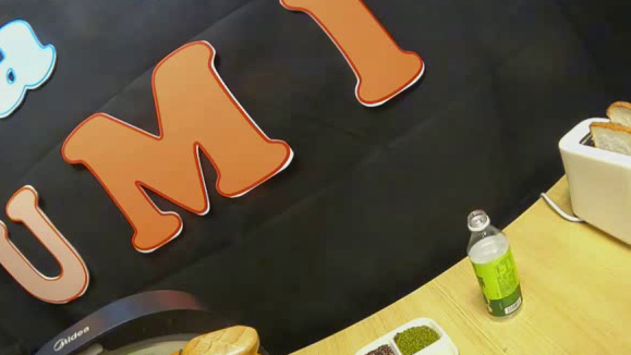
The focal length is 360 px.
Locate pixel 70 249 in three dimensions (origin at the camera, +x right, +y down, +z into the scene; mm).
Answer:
(-523, 180, 603)

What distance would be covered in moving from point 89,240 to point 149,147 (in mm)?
270

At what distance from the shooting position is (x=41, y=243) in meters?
0.593

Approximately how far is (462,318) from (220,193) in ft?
1.700

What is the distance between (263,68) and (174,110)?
0.609 feet

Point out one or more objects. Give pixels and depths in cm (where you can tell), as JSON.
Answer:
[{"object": "clear plastic bottle", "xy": [495, 267]}, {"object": "rice cooker", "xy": [117, 341], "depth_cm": 19.3}]

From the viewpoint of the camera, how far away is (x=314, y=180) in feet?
2.123

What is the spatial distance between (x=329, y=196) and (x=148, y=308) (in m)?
0.473

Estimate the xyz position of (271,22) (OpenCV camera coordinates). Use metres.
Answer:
(-0.061, -0.328, 0.592)

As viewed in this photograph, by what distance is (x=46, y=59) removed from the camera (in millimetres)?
532

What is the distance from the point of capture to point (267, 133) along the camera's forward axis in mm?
623

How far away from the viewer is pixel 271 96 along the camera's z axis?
0.613 meters

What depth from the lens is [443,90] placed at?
25.78 inches

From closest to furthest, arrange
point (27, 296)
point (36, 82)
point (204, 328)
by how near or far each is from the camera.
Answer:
point (204, 328), point (36, 82), point (27, 296)

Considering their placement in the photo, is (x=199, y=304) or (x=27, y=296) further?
(x=27, y=296)

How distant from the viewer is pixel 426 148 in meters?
0.668

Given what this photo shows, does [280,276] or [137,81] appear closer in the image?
[137,81]

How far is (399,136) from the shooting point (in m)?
0.657
